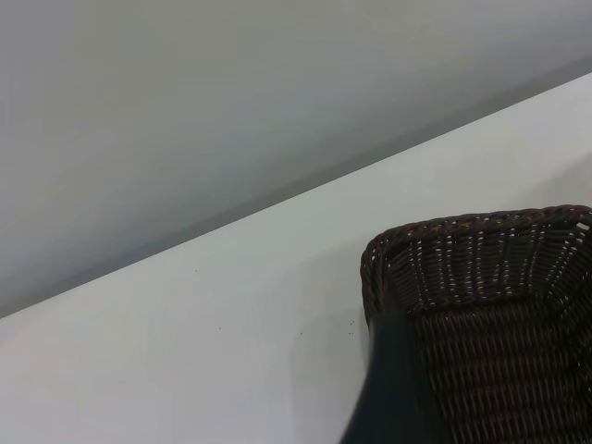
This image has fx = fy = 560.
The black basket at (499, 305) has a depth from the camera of 50.4 centimeters.
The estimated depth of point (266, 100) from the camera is 58.9 centimeters.
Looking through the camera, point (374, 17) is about 56.1 centimeters away.
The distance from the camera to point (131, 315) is 57.5 centimeters.
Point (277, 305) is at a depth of 55.4 centimeters.
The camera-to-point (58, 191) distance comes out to 57.4 centimeters.
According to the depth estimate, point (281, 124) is 62.2 centimeters from the camera.
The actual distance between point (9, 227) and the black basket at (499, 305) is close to 48.6 centimeters.
